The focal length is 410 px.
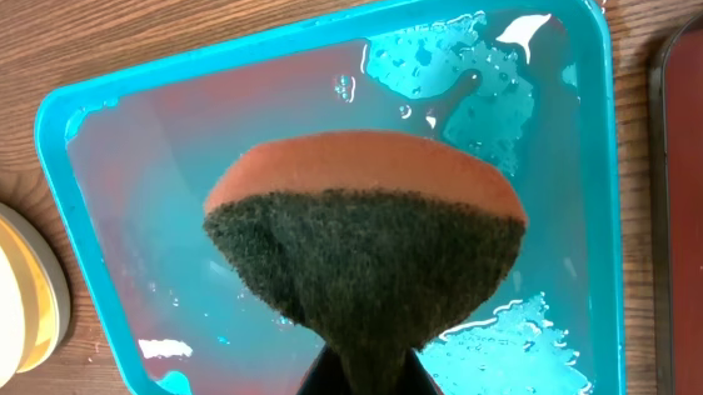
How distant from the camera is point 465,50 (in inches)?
9.19

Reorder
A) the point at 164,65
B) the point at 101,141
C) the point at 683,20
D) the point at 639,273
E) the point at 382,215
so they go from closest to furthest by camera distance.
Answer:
the point at 382,215 < the point at 683,20 < the point at 639,273 < the point at 164,65 < the point at 101,141

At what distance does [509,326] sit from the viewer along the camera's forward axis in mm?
268

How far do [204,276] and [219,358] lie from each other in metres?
0.078

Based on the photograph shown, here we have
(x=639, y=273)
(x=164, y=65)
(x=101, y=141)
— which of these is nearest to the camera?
(x=639, y=273)

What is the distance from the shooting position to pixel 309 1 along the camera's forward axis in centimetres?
25.7

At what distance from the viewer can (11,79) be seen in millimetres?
350

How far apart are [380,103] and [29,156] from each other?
1.064 feet

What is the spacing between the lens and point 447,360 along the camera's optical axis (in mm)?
289

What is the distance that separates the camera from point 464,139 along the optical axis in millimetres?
247

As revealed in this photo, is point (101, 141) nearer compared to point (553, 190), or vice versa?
point (553, 190)

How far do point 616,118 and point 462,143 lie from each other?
84 millimetres

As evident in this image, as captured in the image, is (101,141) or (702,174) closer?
(702,174)

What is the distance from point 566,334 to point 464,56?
0.188 meters

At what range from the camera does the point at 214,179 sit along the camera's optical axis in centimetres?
31.0

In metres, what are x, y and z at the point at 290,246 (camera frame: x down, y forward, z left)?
(0.009, 0.072, 0.011)

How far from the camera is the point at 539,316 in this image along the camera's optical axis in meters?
0.260

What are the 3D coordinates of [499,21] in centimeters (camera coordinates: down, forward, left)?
(-9.8, 22.4, -8.3)

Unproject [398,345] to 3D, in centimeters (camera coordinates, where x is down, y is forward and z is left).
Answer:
(2.6, 7.1, -0.8)

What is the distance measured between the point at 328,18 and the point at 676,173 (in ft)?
0.712

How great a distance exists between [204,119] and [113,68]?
0.289 ft

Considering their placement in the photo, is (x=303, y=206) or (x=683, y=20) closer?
(x=303, y=206)

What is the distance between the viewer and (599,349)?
0.252 metres
